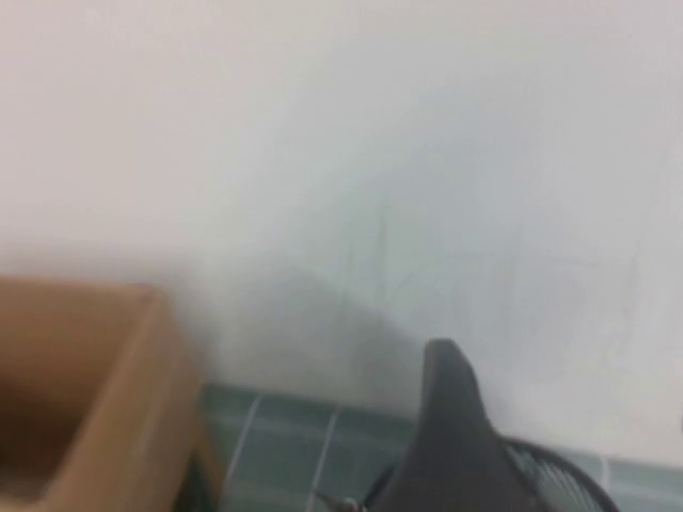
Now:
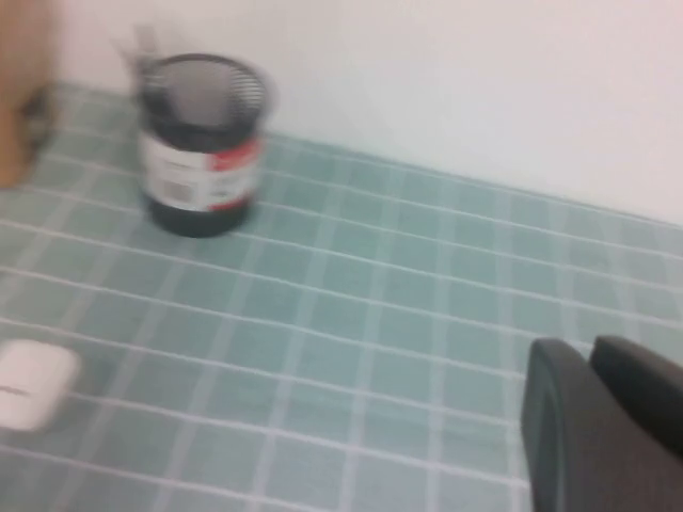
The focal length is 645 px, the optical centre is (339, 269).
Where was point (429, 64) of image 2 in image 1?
out of view
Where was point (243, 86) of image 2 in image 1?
out of view
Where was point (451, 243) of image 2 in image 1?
out of view
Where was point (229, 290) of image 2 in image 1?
out of view
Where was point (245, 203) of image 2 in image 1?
out of view
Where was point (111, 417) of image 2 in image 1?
out of view
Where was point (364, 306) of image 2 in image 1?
out of view
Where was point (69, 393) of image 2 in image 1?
out of view
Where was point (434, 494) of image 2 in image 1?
out of view
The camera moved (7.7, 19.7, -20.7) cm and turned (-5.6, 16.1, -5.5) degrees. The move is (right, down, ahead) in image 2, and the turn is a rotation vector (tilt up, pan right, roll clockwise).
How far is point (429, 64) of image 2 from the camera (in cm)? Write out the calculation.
In image 1: out of view, so can't triangulate
Estimated depth ~ 52.7 cm
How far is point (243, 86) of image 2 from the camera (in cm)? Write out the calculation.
In image 1: out of view, so can't triangulate
Estimated depth ~ 45.6 cm
